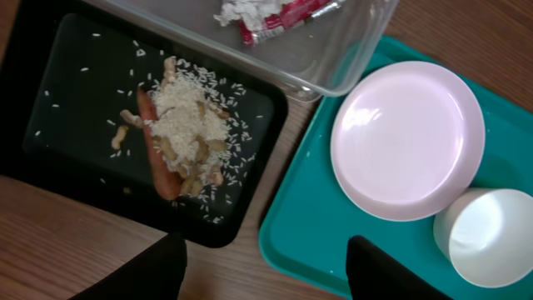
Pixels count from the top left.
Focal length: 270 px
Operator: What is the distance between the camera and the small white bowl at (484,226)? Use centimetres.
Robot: 35.4
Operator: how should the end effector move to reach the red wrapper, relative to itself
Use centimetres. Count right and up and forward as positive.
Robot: [0.6, 6.5, 23.3]
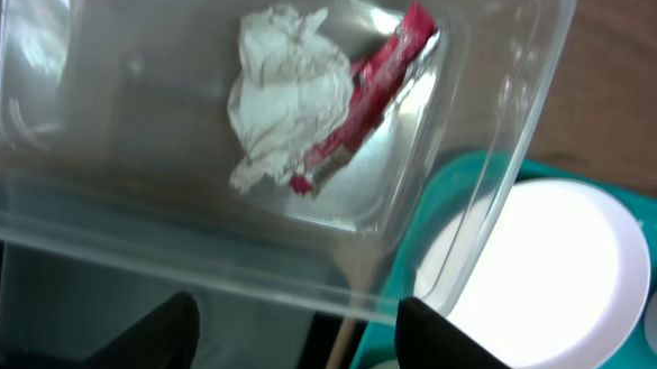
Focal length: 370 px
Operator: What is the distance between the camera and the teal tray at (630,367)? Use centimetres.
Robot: 32.8
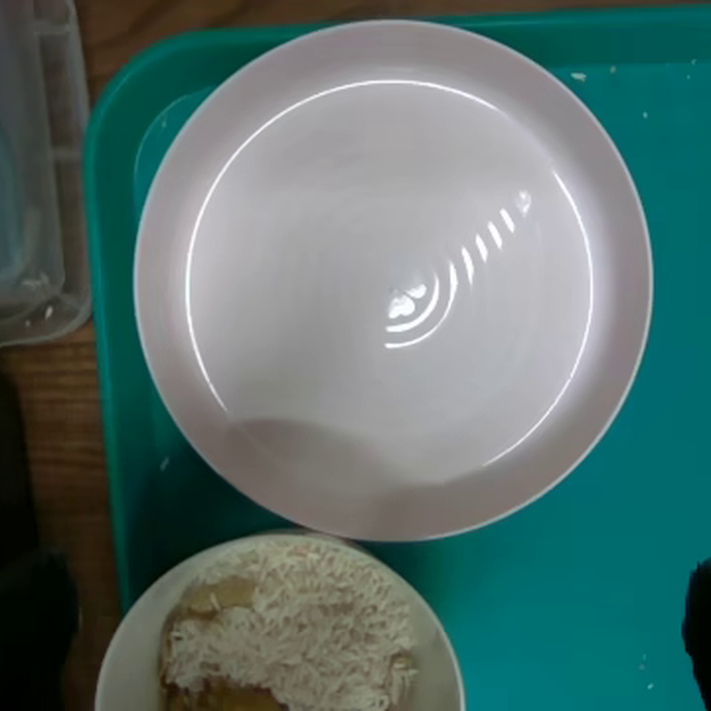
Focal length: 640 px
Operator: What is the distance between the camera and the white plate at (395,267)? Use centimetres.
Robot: 24.8
